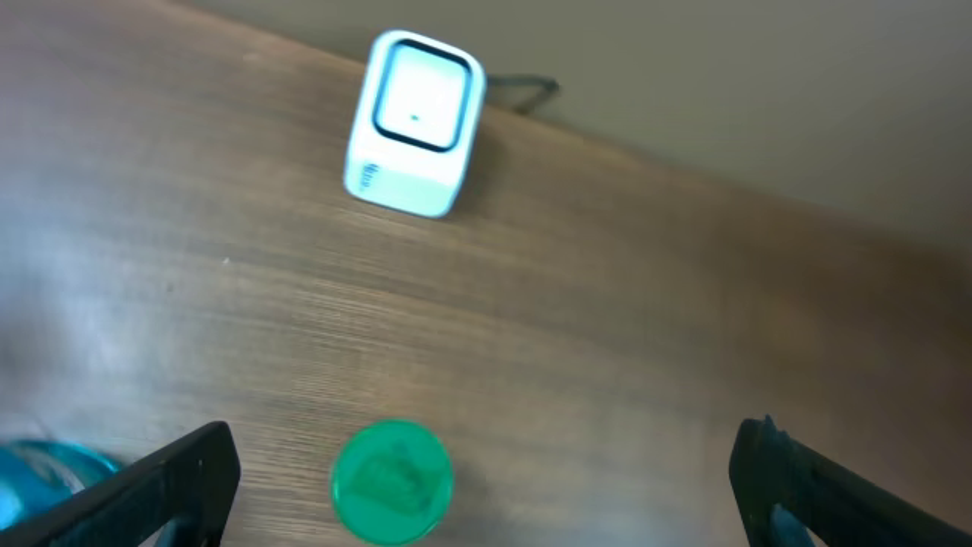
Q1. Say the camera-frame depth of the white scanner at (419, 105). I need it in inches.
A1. It's 15.4in away.

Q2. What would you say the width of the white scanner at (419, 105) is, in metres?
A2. Just about 0.094m.

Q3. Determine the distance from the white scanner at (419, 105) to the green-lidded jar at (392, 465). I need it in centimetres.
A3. Close to 26.8cm.

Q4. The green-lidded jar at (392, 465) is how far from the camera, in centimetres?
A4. Around 27.3cm.

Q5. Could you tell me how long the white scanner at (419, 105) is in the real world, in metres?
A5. Maybe 0.139m.

